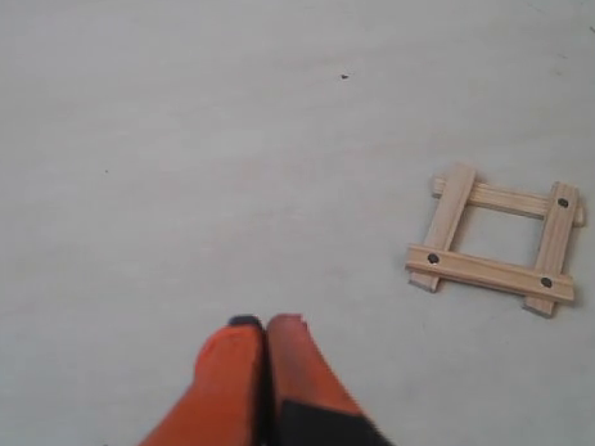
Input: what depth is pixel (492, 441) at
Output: 387 millimeters.
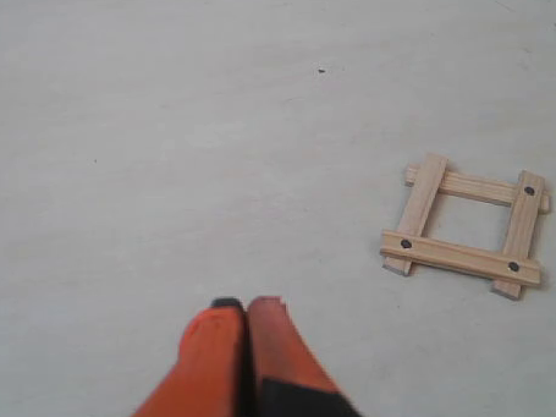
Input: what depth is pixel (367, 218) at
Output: 466 millimeters.
